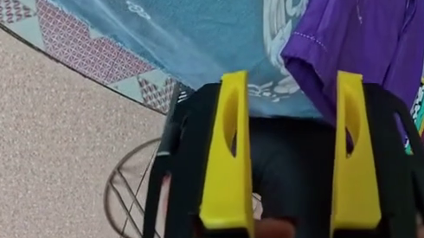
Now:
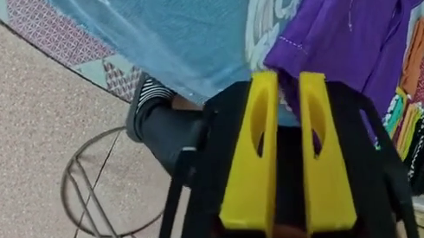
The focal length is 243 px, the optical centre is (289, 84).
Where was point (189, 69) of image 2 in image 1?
[219, 66]
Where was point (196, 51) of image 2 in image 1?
[225, 49]
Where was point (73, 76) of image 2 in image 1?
[110, 93]
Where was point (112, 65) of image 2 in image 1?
[146, 81]
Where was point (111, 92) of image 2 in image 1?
[147, 105]
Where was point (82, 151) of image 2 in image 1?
[123, 162]
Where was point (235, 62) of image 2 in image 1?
[257, 57]
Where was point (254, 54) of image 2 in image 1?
[272, 47]
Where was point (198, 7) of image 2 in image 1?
[222, 12]
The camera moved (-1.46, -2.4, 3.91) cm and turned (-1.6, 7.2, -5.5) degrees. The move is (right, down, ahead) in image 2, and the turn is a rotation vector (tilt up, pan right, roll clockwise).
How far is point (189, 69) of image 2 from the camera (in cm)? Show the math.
Same point in image 1: (219, 66)
Lens distortion: too large to triangulate
Depth by eye ≈ 23.4 cm
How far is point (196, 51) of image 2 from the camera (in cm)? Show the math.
Same point in image 1: (225, 49)
Lens distortion: small
Without the rotation = (225, 49) rotated by (1.6, -7.2, 5.5) degrees = (195, 33)
Parallax in y = 33 - 51 = -18 px
Pixels from centre = 33 - 84 = -51 px
Depth = (focal length * move down - pixels from centre * move ahead) / parallax = (243 * (-2.4) - (-51) * 3.91) / (-18) = (-583.2 - (-199.41)) / (-18) = -383.79 / (-18) = 21.3 cm
